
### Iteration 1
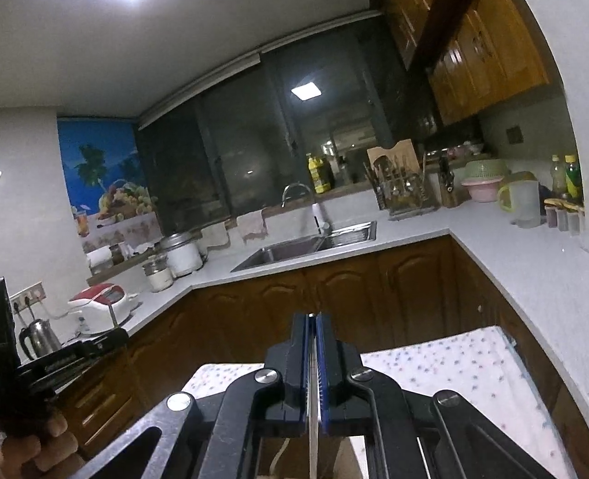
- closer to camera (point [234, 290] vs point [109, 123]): point [234, 290]
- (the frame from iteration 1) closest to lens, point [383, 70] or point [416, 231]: point [416, 231]
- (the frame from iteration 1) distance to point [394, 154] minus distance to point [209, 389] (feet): 2.8

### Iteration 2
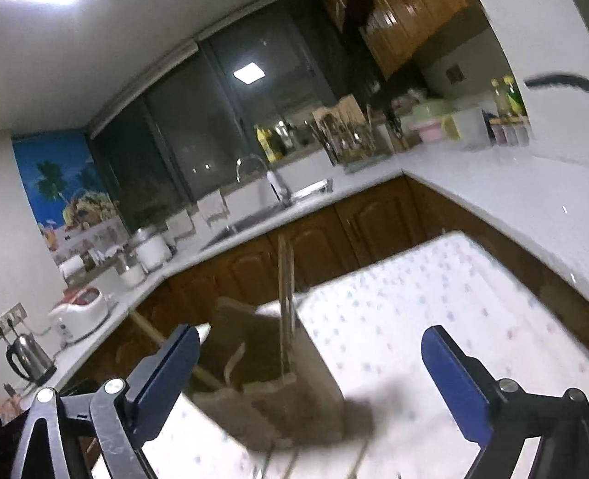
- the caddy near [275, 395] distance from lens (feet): 0.8
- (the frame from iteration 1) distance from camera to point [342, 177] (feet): 5.8
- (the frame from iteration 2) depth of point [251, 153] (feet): 6.3

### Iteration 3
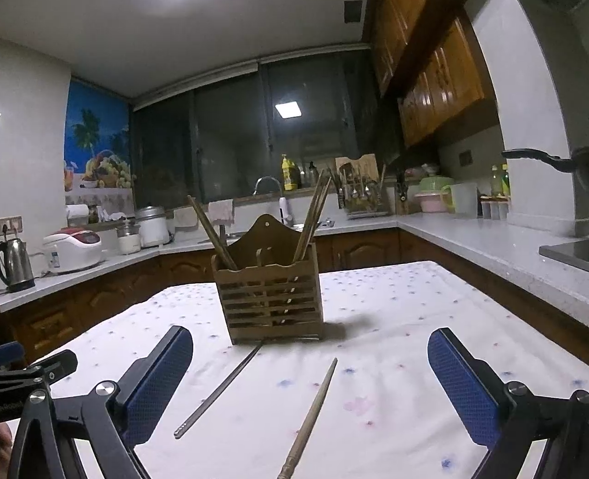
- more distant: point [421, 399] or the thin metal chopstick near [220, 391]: thin metal chopstick near [220, 391]
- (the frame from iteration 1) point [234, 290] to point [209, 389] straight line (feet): 2.9
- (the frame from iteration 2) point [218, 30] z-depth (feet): 5.4
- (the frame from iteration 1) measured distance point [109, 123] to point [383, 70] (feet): 7.3
